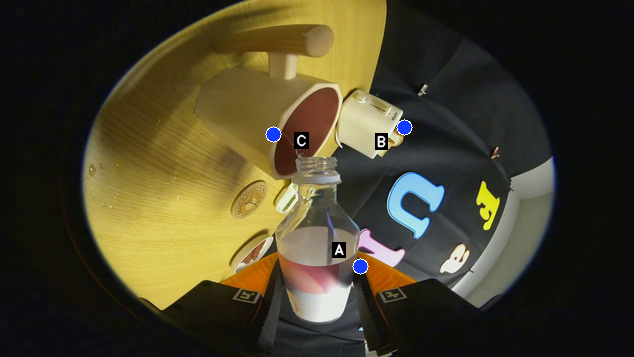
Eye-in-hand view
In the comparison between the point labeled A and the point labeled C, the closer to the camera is the point labeled C.
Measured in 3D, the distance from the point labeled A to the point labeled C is 0.119 m.
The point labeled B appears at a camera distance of 0.780 m.
